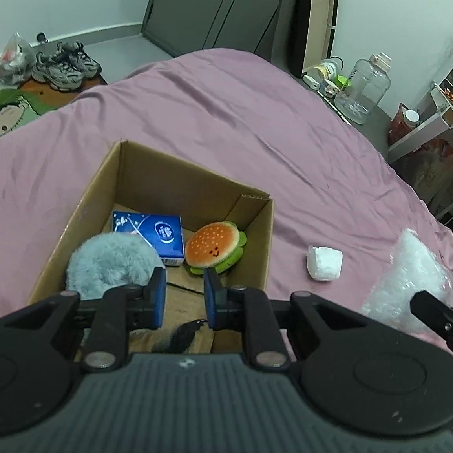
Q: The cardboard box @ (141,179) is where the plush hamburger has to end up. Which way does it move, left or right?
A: left
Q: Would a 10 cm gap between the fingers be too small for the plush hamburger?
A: nope
